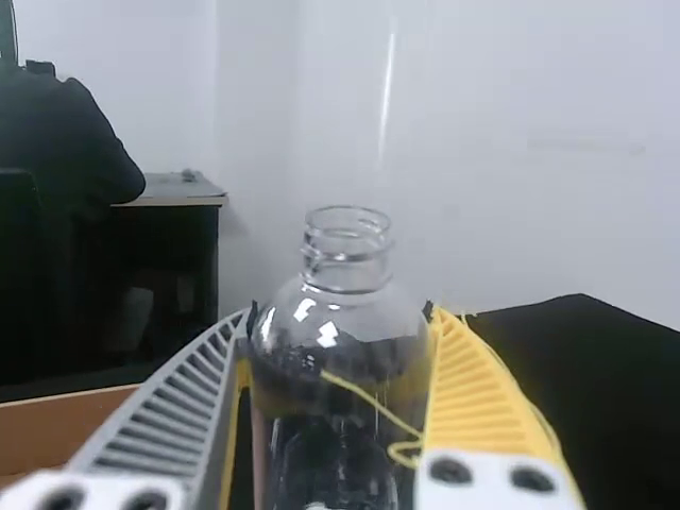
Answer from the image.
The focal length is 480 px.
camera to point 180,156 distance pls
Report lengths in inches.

61.5 inches

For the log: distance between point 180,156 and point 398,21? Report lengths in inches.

33.9 inches

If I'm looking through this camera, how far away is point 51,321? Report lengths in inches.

26.4 inches

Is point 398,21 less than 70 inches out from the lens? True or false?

true

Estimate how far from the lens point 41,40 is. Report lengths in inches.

55.0 inches

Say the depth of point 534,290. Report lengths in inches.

30.8 inches

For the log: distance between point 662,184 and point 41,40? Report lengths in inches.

61.6 inches

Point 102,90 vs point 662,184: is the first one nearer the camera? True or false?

false

